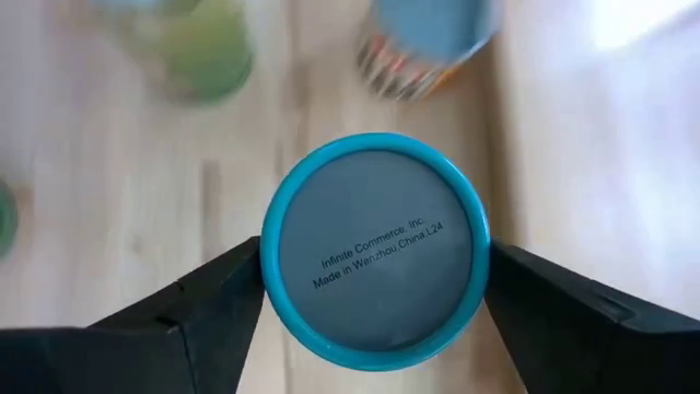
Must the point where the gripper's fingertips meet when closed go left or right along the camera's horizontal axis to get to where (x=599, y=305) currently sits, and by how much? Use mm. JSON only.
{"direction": "right", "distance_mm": 36}

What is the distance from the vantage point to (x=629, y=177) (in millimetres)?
206

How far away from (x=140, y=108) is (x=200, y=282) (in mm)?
182

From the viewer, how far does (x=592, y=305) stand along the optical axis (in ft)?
0.211

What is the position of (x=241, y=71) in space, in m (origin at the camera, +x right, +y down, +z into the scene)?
(-0.067, -0.077, 0.224)

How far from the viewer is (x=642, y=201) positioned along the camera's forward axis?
0.205 meters

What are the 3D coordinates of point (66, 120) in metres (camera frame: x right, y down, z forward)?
(-0.164, -0.043, 0.206)

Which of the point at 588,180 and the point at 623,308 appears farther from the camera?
the point at 588,180

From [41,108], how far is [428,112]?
23.6cm

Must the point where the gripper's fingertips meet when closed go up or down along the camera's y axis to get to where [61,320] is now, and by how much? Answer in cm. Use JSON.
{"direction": "down", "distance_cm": 5.0}

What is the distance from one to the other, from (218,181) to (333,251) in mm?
143

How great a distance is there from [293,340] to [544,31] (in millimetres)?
237

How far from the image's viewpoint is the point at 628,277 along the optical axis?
0.197 meters

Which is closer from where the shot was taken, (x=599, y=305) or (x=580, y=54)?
(x=599, y=305)

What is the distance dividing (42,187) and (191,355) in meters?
0.201

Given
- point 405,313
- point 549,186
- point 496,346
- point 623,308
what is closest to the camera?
point 623,308

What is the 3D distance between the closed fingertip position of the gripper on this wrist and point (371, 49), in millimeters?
131

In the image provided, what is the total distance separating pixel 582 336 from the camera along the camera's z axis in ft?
0.215

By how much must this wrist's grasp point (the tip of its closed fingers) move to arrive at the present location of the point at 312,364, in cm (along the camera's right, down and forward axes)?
(-3.1, 8.2, 9.9)

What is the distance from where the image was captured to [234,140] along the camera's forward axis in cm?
21.9

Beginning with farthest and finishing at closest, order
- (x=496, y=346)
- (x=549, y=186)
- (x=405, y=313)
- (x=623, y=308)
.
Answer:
(x=496, y=346) → (x=549, y=186) → (x=405, y=313) → (x=623, y=308)

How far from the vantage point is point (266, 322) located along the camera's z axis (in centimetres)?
20.7

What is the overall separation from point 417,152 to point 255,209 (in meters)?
0.142

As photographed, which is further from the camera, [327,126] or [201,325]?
[327,126]

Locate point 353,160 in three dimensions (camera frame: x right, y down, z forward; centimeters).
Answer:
(0.2, -0.9, 9.7)

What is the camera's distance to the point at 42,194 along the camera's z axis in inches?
7.83

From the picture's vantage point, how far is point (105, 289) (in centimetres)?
19.7
